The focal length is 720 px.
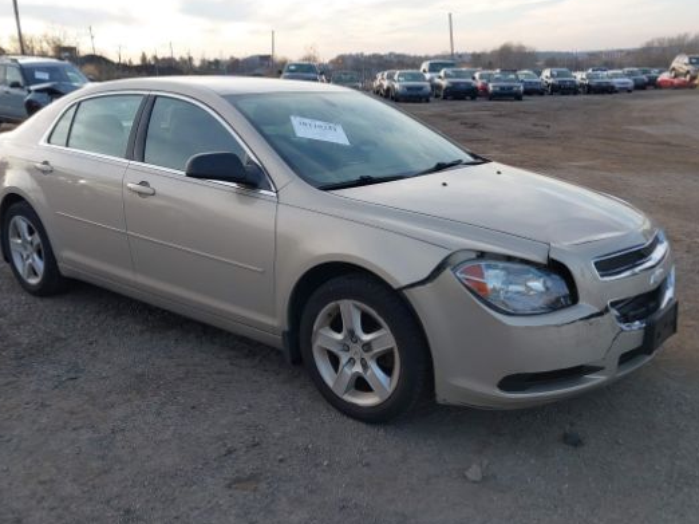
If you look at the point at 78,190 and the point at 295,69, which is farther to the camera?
the point at 295,69

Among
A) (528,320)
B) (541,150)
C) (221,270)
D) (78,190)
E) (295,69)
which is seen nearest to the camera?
(528,320)

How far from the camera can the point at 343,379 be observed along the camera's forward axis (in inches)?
140

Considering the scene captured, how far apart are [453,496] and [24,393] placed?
240cm

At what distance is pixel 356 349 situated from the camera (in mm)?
3476

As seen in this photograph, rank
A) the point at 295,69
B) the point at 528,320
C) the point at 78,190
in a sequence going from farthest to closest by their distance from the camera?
the point at 295,69 > the point at 78,190 > the point at 528,320

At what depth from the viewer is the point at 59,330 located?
15.8 ft

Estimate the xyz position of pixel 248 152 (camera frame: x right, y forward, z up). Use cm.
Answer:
(-54, 387, 59)

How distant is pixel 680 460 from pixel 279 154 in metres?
2.42

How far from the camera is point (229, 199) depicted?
3853 millimetres

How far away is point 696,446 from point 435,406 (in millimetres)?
1226

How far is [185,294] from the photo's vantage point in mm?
4183

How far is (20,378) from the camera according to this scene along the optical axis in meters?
4.08

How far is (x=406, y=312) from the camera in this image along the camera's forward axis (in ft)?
10.7

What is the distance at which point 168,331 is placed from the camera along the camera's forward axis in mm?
4743

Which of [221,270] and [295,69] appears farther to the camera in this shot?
[295,69]

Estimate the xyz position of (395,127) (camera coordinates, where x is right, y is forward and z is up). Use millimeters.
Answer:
(295, 4647, 856)

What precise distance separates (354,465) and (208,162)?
1640 mm

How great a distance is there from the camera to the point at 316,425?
354 centimetres

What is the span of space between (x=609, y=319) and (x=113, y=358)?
113 inches

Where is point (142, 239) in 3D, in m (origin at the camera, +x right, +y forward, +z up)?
(-1.24, 4.32, 0.14)

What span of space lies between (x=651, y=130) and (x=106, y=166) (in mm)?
18007

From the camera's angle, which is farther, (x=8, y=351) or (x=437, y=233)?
(x=8, y=351)
